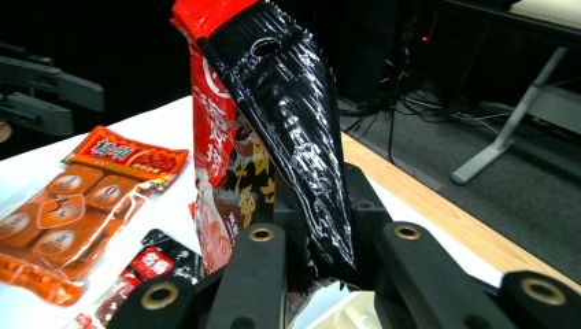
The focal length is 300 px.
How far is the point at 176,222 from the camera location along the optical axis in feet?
1.32

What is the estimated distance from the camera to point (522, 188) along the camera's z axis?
1392 millimetres

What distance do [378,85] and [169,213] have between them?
4.997 feet

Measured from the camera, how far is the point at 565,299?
0.06 meters

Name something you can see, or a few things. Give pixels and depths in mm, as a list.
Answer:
- bag (266,117): 91 mm

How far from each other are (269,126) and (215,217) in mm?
110

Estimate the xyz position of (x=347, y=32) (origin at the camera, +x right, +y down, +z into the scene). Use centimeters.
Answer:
(29.8, -68.9, 154.7)

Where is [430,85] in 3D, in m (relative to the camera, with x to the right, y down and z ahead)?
(0.955, -0.534, 2.011)

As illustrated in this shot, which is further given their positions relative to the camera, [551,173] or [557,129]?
[557,129]

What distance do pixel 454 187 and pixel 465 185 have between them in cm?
5.6

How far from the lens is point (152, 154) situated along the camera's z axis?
49.2 centimetres

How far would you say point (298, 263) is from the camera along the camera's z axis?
3.25 inches

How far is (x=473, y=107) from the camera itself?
1827 mm

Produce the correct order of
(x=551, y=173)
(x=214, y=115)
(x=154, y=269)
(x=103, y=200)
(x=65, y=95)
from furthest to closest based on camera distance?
1. (x=551, y=173)
2. (x=103, y=200)
3. (x=154, y=269)
4. (x=65, y=95)
5. (x=214, y=115)

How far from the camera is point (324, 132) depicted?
90 millimetres

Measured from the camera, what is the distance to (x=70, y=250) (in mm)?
347

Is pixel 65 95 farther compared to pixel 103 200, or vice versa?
pixel 103 200

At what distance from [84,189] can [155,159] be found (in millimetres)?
106
